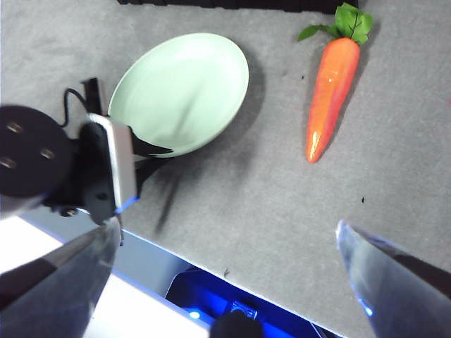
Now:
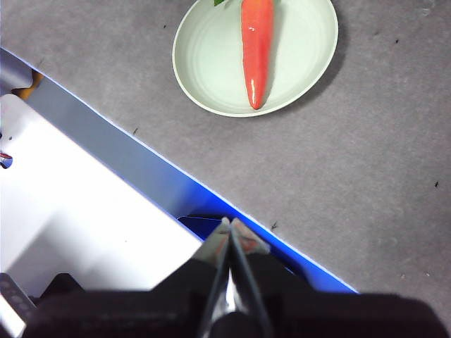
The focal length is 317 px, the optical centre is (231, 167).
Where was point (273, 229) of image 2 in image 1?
[225, 275]
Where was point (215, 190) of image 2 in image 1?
[168, 248]
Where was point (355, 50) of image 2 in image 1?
[269, 93]
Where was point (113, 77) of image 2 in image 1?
hidden
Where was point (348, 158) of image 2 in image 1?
[280, 192]
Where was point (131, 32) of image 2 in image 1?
[76, 116]
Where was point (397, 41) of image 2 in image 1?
[303, 77]
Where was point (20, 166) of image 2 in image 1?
out of view
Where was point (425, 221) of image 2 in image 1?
hidden
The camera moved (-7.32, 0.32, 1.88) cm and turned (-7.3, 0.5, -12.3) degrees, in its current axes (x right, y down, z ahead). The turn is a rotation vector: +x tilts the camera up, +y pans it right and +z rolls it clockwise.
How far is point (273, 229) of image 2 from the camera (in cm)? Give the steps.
Match in image 1: (225, 275)
Lens distortion: small
Corrected for the turn = (225, 275) rotated by (7.3, -0.5, 12.3) degrees = (205, 228)
Shift in x = 205 - 273 = -68 px
Pixels from centre = 205 - 231 = -26 px
Depth = (focal length * move right - pixels from centre * move ahead) / shift = (317 * (-7.32) - (-26) * 1.88) / (-68) = (-2320.44 - (-48.88)) / (-68) = -2271.56 / (-68) = 33.4 cm
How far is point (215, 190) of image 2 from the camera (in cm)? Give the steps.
Match in image 1: (168, 248)
Lens distortion: small
Corrected for the turn = (168, 248) rotated by (7.3, -0.5, 12.3) degrees = (155, 191)
Shift in x = 155 - 215 = -60 px
Pixels from centre = 155 - 231 = -76 px
Depth = (focal length * move right - pixels from centre * move ahead) / shift = (317 * (-7.32) - (-76) * 1.88) / (-60) = (-2320.44 - (-142.88)) / (-60) = -2177.56 / (-60) = 36.3 cm
